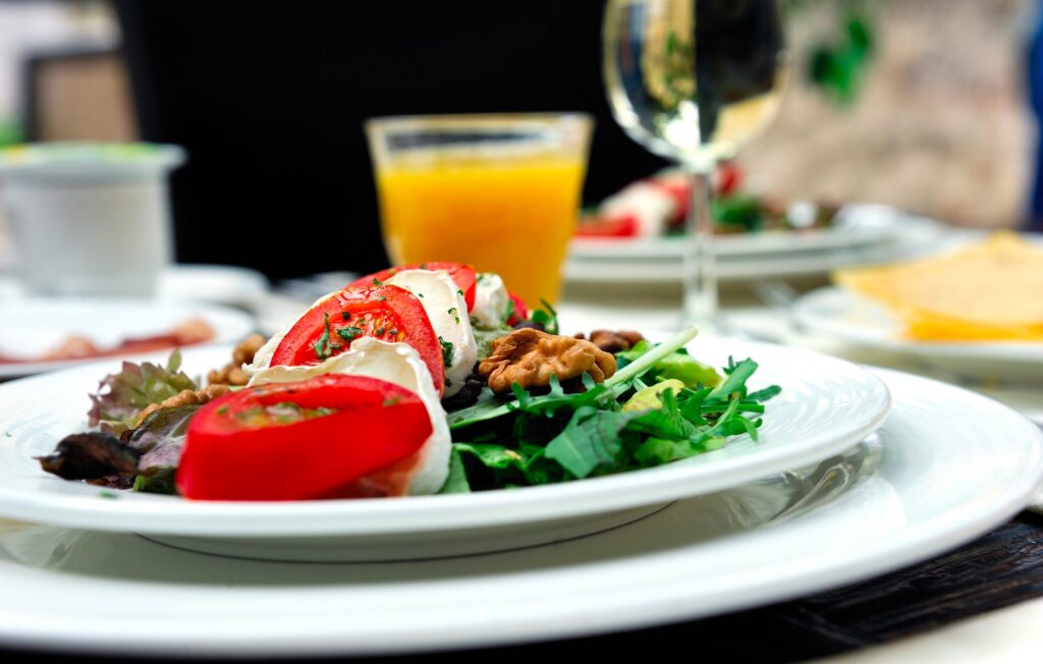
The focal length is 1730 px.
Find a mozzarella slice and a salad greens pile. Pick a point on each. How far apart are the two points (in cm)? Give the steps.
Mozzarella slice: pixel (399, 374), depth ≈ 50.1 cm
Salad greens pile: pixel (605, 423), depth ≈ 50.7 cm
Offset in the image plane ≈ 6.1 cm
Depth offset = 50.7 - 50.1 = 0.6 cm
Total distance = √(offset in the image plane² + depth offset²) = √(6.1² + 0.6²) = 6.1 cm
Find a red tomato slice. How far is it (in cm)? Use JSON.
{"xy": [298, 439], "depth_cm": 48.0}
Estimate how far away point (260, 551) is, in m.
0.488
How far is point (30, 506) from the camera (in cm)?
46.6
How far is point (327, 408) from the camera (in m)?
0.490
